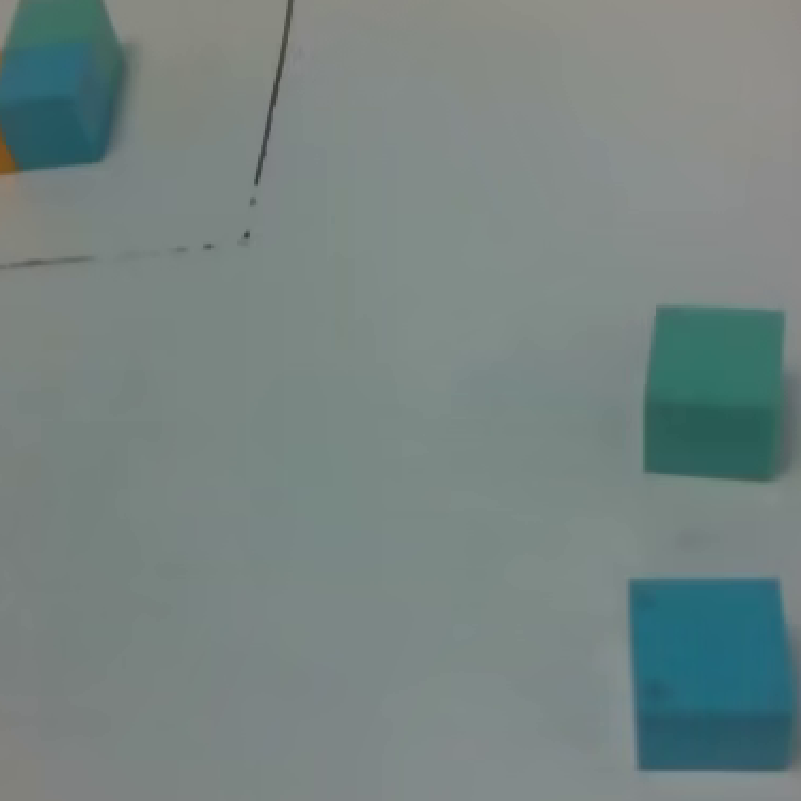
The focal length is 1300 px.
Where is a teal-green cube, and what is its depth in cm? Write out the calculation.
Pixel: (714, 377)
Edges: (709, 477), (719, 309)
Apparent size = sqrt((719 - 709)^2 + (477 - 309)^2) = 168 px
Physical size: about 5.2 cm
Distance = focal length * physical size / apparent size = 1300 * 5.2 / 168 = 40.2 cm
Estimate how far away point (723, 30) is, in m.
0.56
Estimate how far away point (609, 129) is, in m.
0.53
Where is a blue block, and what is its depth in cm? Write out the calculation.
Pixel: (714, 688)
Edges: (713, 579), (713, 770)
Apparent size = 770 - 579 = 191 px
Physical size: about 5.0 cm
Distance = focal length * physical size / apparent size = 1300 * 5.0 / 191 = 34.0 cm
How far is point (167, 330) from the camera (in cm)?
50.2
